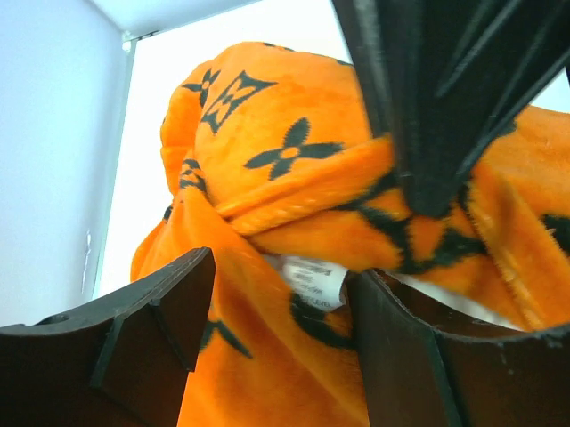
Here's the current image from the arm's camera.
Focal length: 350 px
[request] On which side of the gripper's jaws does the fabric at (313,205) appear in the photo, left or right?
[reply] right
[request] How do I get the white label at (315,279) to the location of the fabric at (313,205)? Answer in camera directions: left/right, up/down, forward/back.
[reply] left 0.1 centimeters, up 2.6 centimeters and back 0.6 centimeters
